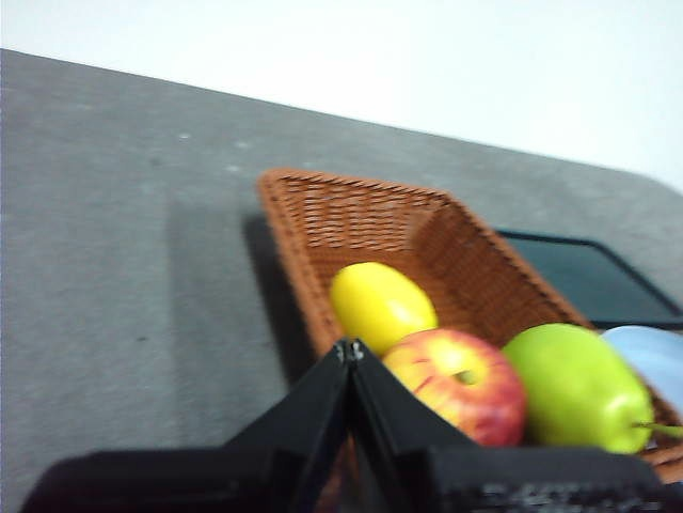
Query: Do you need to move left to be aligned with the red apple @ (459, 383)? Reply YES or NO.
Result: NO.
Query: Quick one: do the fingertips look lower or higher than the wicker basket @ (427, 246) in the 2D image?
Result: Lower.
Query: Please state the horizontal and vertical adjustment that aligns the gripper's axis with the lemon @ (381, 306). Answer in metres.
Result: right: 0.017, then down: 0.053
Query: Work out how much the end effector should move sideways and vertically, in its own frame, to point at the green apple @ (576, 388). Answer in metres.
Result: right: 0.110, then down: 0.072
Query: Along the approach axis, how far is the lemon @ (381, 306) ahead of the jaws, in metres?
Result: 0.147
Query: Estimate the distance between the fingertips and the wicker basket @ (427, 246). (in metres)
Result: 0.337
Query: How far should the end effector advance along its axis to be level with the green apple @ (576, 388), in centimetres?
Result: 9.5
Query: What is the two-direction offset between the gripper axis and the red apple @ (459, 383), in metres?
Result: right: 0.047, then down: 0.055
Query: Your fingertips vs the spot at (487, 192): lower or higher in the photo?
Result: Lower.
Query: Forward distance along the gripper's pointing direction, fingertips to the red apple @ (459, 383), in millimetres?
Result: 75
